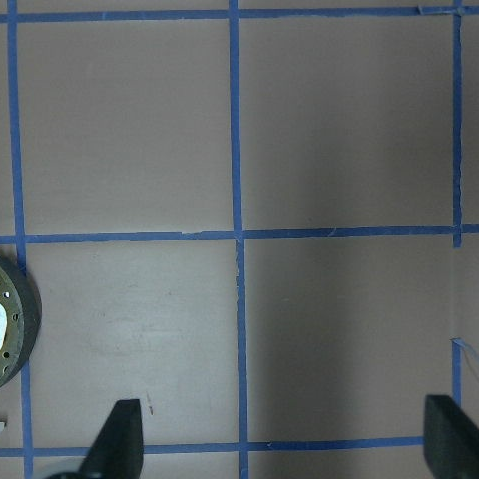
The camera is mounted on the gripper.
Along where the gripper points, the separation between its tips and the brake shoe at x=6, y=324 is 331 millimetres.
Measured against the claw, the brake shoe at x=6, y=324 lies left.
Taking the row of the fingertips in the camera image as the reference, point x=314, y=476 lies below it.
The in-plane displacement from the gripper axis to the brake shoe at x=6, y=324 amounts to 271 millimetres left and 71 millimetres down.
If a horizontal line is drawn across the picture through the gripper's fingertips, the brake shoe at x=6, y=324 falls above it.
